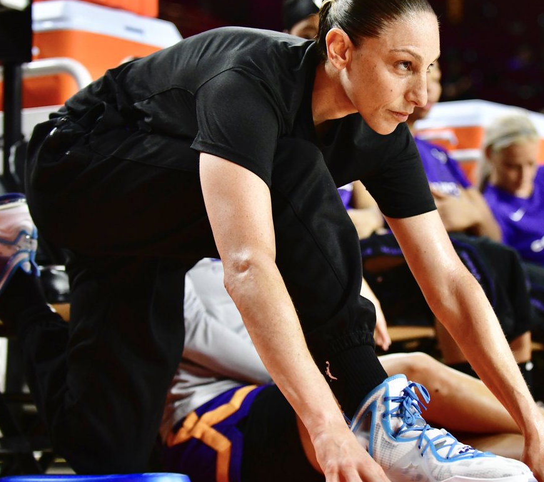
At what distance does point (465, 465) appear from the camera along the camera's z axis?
249 centimetres

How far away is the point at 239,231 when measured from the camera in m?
2.46

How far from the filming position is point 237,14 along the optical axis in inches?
911

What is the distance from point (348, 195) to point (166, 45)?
50.4 inches

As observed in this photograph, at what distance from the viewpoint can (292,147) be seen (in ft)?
8.91

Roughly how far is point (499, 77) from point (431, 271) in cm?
1986

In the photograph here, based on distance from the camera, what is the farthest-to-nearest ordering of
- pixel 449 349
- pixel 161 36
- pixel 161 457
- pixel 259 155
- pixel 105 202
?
pixel 161 36, pixel 449 349, pixel 161 457, pixel 105 202, pixel 259 155

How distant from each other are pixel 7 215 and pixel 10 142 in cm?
165

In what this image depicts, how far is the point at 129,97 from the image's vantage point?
10.1ft

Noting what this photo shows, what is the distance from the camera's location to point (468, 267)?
4598 millimetres

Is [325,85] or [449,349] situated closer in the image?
[325,85]

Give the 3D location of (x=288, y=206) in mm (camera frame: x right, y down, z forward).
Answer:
(21, -44, 2661)

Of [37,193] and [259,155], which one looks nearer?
[259,155]

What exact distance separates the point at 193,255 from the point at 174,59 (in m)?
0.31

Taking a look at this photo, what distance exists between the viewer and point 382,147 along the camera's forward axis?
2.96m

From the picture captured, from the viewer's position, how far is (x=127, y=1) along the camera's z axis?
642 centimetres

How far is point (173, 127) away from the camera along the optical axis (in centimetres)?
288

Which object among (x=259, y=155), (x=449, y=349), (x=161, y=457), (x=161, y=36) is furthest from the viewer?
(x=161, y=36)

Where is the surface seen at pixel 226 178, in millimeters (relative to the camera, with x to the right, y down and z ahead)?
(-55, -75, 2497)

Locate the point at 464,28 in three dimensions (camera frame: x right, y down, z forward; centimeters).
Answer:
(231, -255, 2477)

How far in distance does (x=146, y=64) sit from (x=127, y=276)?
0.40 m

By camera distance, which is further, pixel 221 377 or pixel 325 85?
pixel 221 377

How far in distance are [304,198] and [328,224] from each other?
5 cm
